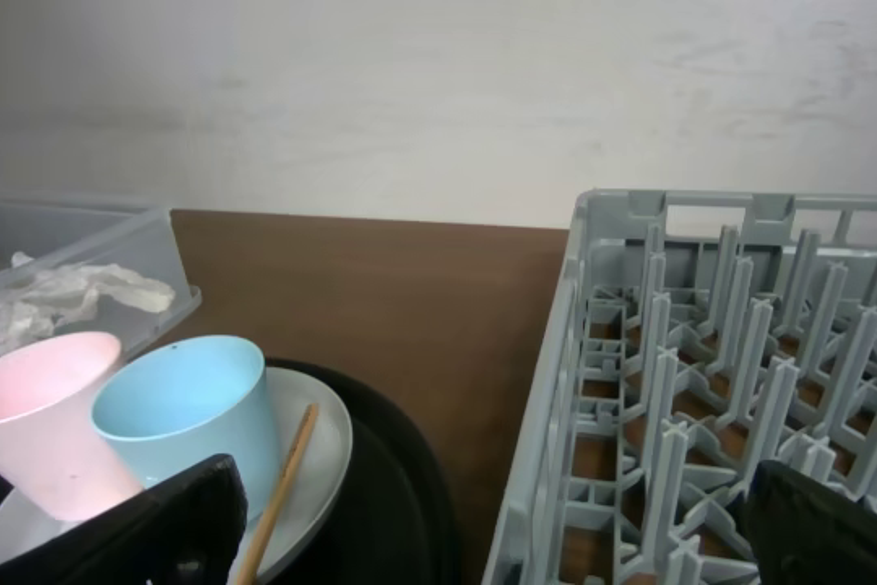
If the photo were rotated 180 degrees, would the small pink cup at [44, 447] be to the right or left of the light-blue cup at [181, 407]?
right

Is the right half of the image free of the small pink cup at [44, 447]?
yes

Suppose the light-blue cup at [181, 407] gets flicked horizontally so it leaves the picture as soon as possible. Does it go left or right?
left

